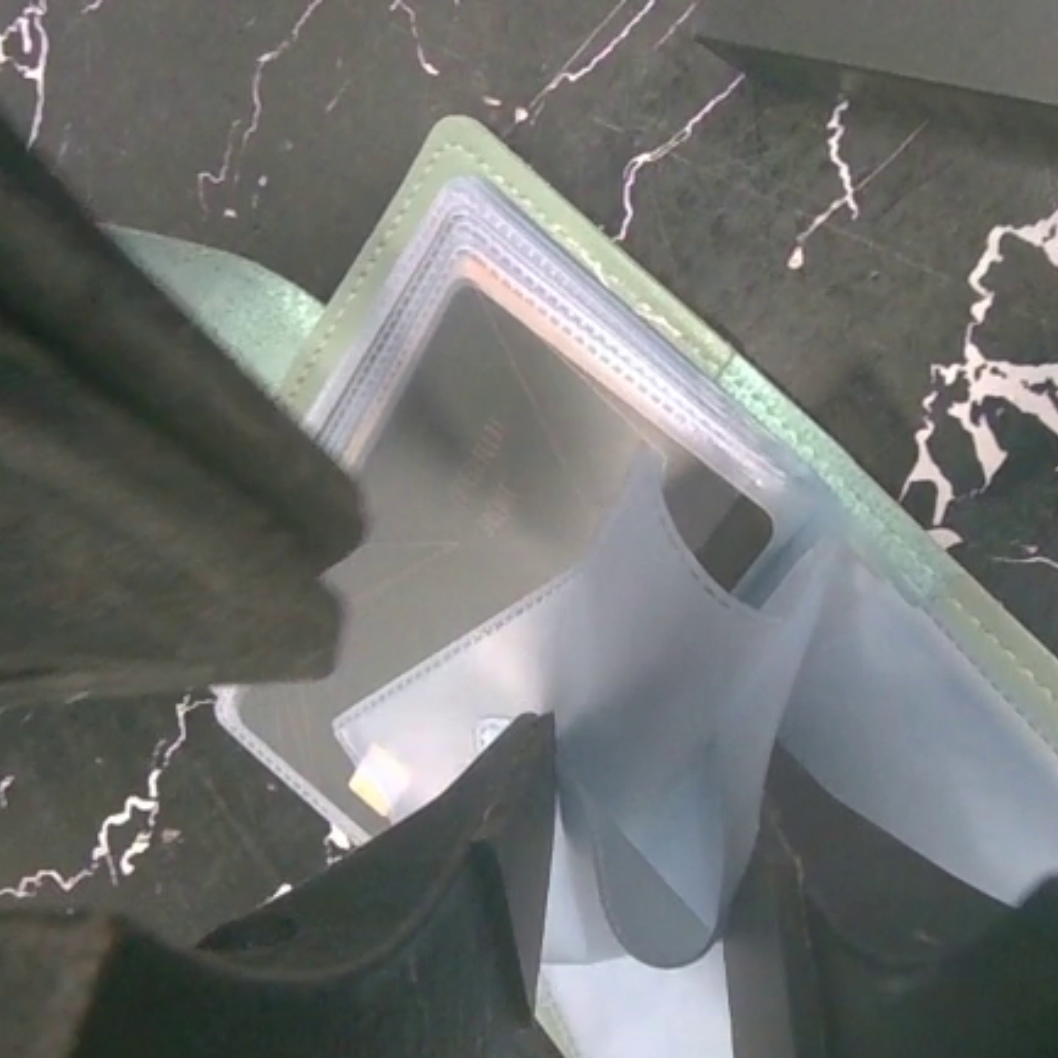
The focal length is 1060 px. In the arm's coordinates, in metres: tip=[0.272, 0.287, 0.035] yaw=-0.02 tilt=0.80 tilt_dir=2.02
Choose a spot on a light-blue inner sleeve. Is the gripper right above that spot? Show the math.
Light-blue inner sleeve: at (658, 734)
Spot straight below the gripper: (646, 690)
Gap right in the image: about 0.016 m
Gap up in the image: about 0.003 m
Image right, in the arm's axes = (cos(yaw), sin(yaw)) = (cos(-0.02), sin(-0.02)) = (1.000, -0.020)
Image up, in the arm's axes = (-sin(yaw), cos(yaw)) = (0.020, 1.000)
Move = gap right * image right + gap up * image up = 0.016 * (1.000, -0.020) + 0.003 * (0.020, 1.000) = (0.016, 0.003) m
New position = tip + move = (0.272, 0.287) + (0.016, 0.003) = (0.288, 0.290) m
Distance to move = sqrt(0.016^2 + 0.003^2) = 0.016 m
Lined up (within 0.02 m)? 0.016 < 0.02, so yes
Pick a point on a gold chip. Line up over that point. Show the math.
Gold chip: at (377, 785)
Spot straight below the gripper: (646, 690)
Gap right in the image: about -0.038 m
Gap up in the image: about -0.015 m
Image right, in the arm's axes = (cos(yaw), sin(yaw)) = (cos(-0.02), sin(-0.02)) = (1.000, -0.020)
Image up, in the arm's axes = (-sin(yaw), cos(yaw)) = (0.020, 1.000)
Move = gap right * image right + gap up * image up = -0.038 * (1.000, -0.020) + (-0.015) * (0.020, 1.000) = (-0.038, -0.014) m
New position = tip + move = (0.272, 0.287) + (-0.038, -0.014) = (0.234, 0.273) m
Distance to move = sqrt((-0.038)^2 + (-0.014)^2) = 0.040 m
Lined up to begin with (within 0.02 m)? 0.040 >= 0.02, so no
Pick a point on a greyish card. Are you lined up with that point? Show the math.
Greyish card: at (465, 465)
Spot straight below the gripper: (646, 690)
Gap right in the image: about -0.019 m
Gap up in the image: about 0.036 m
Image right, in the arm's axes = (cos(yaw), sin(yaw)) = (cos(-0.02), sin(-0.02)) = (1.000, -0.020)
Image up, in the arm's axes = (-sin(yaw), cos(yaw)) = (0.020, 1.000)
Move = gap right * image right + gap up * image up = -0.019 * (1.000, -0.020) + 0.036 * (0.020, 1.000) = (-0.018, 0.036) m
New position = tip + move = (0.272, 0.287) + (-0.018, 0.036) = (0.254, 0.323) m
Distance to move = sqrt((-0.018)^2 + 0.036^2) = 0.040 m
Lined up (within 0.02 m)? 0.040 >= 0.02, so no
